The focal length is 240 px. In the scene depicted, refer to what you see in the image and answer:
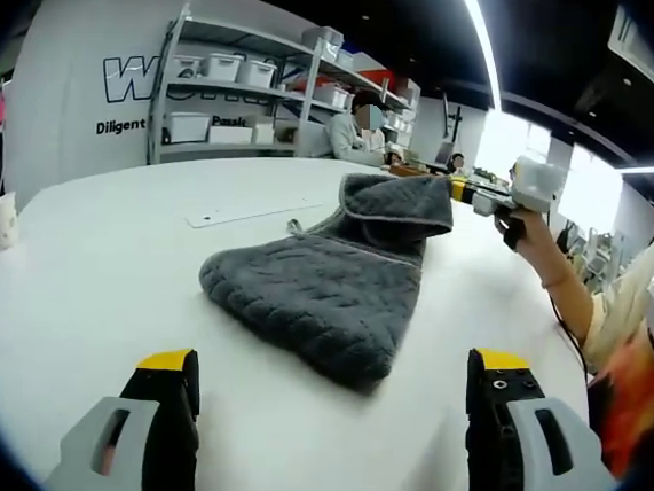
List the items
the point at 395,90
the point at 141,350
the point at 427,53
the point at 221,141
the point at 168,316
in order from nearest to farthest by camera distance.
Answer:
the point at 141,350
the point at 168,316
the point at 221,141
the point at 427,53
the point at 395,90

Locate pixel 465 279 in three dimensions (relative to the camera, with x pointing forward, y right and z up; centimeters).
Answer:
(32.1, 20.9, -5.1)

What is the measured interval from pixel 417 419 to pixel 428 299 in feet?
0.51

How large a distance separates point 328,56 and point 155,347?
3.13 meters

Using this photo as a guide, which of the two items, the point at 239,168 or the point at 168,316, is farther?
the point at 239,168

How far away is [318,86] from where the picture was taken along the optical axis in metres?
2.81

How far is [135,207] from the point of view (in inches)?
13.56

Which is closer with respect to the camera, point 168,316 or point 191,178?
point 168,316

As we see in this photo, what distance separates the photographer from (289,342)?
17.1 cm

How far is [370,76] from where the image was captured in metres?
3.82

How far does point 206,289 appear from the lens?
0.20 m

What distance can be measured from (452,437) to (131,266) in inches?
13.34

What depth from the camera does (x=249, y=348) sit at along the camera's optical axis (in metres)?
0.16

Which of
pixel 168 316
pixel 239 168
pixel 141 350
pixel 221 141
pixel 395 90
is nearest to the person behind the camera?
pixel 141 350

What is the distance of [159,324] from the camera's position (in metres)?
0.16

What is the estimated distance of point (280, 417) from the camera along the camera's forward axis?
0.390ft

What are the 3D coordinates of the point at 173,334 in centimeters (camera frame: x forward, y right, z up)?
(15.3, -12.0, -6.9)

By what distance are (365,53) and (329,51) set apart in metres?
1.90

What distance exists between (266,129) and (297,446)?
2.75 meters

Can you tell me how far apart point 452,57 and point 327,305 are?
488.4cm

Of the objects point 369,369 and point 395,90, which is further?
point 395,90

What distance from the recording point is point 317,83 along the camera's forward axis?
2966 millimetres

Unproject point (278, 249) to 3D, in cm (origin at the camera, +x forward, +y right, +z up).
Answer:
(24.2, -4.9, -0.4)
